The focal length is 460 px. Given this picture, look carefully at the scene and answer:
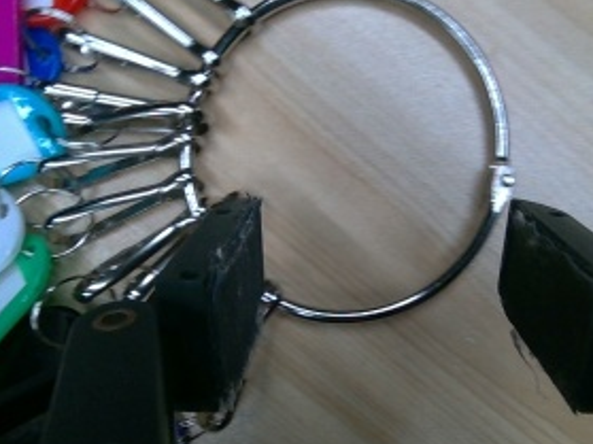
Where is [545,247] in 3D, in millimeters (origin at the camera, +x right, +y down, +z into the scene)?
(45, 5, 79)

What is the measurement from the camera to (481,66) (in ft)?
0.395

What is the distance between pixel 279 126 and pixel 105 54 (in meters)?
0.048

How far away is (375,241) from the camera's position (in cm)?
12.3

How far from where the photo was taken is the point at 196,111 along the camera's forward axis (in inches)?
4.73

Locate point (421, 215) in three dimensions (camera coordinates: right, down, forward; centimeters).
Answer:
(3.4, -0.2, 12.3)

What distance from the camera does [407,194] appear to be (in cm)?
12.3

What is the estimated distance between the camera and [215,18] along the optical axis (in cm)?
12.3

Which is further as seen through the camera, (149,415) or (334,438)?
(334,438)

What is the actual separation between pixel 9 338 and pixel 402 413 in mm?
97

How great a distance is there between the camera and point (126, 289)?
12.1 centimetres

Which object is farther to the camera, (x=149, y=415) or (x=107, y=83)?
(x=107, y=83)

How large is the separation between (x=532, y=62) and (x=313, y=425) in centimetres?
11.7

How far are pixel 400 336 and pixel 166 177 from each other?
0.075m

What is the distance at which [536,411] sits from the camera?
123 millimetres

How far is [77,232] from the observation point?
12.4 centimetres

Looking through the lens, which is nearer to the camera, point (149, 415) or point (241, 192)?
point (149, 415)
